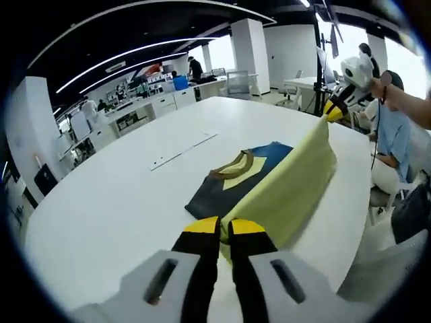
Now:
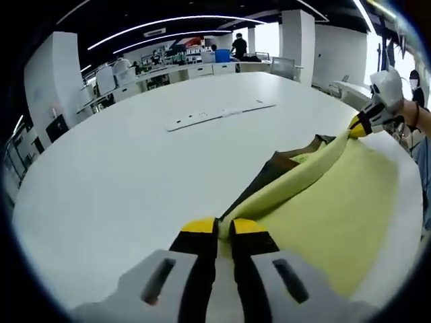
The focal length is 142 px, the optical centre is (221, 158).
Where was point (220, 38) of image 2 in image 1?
[177, 61]
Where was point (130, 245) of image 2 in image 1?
[147, 232]
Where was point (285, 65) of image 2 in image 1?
[240, 78]
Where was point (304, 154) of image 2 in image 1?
[228, 167]
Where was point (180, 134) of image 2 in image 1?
[161, 171]
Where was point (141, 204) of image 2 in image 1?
[147, 212]
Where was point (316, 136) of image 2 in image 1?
[241, 151]
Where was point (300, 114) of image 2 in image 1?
[234, 136]
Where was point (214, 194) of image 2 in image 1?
[181, 198]
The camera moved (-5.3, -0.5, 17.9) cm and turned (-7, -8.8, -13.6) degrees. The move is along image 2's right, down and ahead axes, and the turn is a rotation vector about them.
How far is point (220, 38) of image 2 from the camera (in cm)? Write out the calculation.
In image 1: (177, 61)
Lens distortion: too large to triangulate
Depth by eye: about 449.3 cm
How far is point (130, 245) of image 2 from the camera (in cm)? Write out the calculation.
In image 1: (147, 232)
Lens distortion: too large to triangulate
Depth by eye: about 11.0 cm
